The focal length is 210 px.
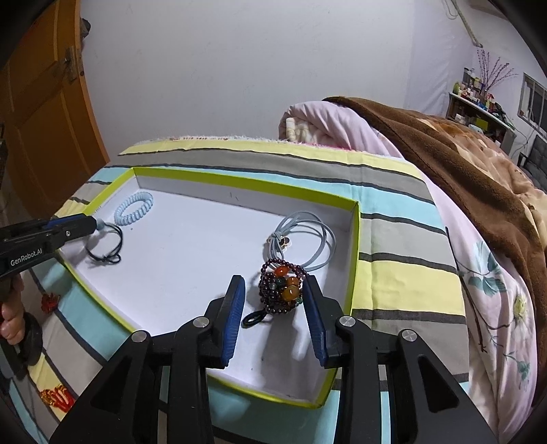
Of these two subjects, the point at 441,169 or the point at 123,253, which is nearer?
the point at 123,253

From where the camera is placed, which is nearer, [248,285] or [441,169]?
[248,285]

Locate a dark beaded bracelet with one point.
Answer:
(280,290)

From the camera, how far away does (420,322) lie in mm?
113

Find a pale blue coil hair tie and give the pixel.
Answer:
[133, 208]

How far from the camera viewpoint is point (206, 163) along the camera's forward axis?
276 mm

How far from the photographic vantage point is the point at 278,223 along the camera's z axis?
0.618 feet

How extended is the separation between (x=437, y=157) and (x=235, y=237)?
482 mm

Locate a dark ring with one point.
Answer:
[120,248]

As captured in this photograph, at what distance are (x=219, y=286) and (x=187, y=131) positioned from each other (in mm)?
1209

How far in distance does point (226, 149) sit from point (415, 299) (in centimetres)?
30.5

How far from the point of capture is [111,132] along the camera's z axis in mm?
918

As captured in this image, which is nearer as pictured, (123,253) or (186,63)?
(123,253)

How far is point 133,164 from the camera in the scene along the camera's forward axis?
305 millimetres

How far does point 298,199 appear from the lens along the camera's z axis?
180 mm

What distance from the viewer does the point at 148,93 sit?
2.746 feet

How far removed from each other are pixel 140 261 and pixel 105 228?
0.290 ft

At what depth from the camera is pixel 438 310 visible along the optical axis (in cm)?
11.6

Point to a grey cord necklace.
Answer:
[304,239]

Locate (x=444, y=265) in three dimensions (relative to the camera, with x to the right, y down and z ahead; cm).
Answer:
(16.1, 3.4, 14.4)

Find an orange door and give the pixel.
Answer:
[41,102]

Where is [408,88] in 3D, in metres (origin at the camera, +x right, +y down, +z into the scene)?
(1.061, -1.094, 1.090)
